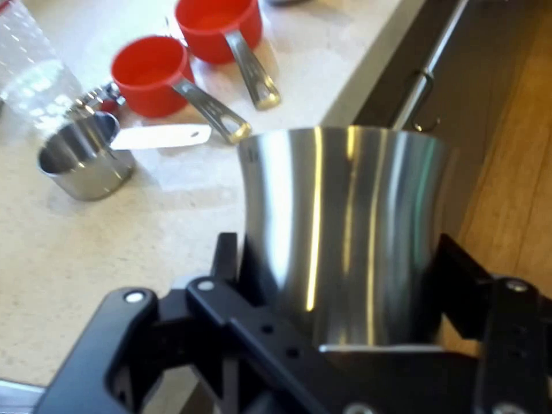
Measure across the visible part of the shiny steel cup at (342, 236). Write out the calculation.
Actual size ≈ 6.4 cm
Opposite edges: (245, 236), (439, 236)
Size in pixels = 439 - 245 = 194 px
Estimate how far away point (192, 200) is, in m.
0.269
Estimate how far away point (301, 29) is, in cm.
36.5
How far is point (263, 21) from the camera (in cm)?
39.4
